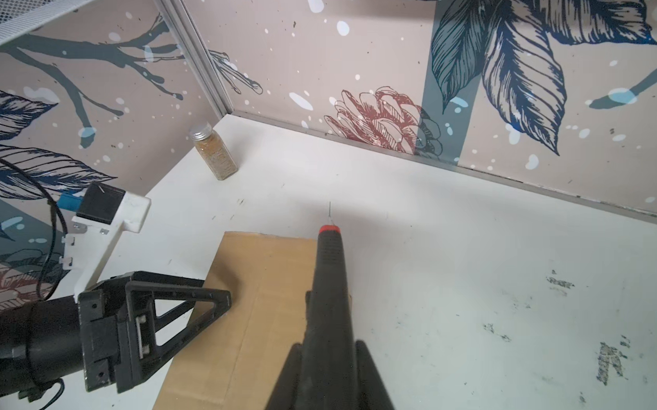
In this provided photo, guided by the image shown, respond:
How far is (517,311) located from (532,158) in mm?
252

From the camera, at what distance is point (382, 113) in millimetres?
541

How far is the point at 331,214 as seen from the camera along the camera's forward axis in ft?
1.609

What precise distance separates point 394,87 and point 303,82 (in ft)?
0.677

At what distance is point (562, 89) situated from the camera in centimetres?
37.0

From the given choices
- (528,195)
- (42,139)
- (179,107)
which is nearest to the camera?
(528,195)

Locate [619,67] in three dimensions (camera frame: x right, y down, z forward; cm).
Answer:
(36.2, -16.1, 32.6)

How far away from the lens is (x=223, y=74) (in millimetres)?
685

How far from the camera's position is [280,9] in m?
0.489

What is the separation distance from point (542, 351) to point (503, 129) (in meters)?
0.316

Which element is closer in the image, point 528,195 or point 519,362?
point 519,362

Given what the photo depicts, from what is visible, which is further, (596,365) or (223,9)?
(223,9)

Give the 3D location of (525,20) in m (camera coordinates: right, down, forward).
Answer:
(0.254, -0.224, 0.338)

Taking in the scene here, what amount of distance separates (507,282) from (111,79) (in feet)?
2.620

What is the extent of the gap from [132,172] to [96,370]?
56.5cm

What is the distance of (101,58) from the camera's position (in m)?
0.515

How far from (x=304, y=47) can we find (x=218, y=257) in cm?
42.7

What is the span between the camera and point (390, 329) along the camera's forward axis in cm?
36.8

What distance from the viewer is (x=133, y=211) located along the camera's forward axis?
0.770 ft

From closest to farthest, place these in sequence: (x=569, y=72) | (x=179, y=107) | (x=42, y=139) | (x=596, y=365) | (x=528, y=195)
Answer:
(x=596, y=365) → (x=569, y=72) → (x=528, y=195) → (x=42, y=139) → (x=179, y=107)

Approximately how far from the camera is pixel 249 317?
24.1 centimetres

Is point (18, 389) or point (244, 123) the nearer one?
point (18, 389)

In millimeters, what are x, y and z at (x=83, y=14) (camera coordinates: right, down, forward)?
(-446, -325, 476)
